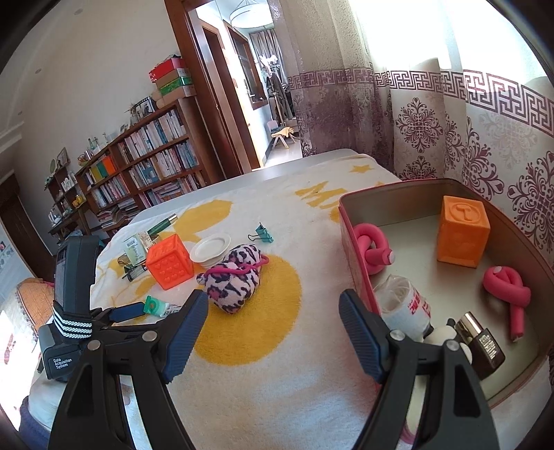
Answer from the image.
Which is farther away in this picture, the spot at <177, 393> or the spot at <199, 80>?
The spot at <199, 80>
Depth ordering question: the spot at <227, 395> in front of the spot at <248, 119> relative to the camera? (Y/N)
Y
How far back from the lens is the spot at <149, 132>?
127.1 cm
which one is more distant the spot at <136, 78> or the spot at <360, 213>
The spot at <136, 78>
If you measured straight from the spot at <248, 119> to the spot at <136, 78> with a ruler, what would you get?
166.4 cm
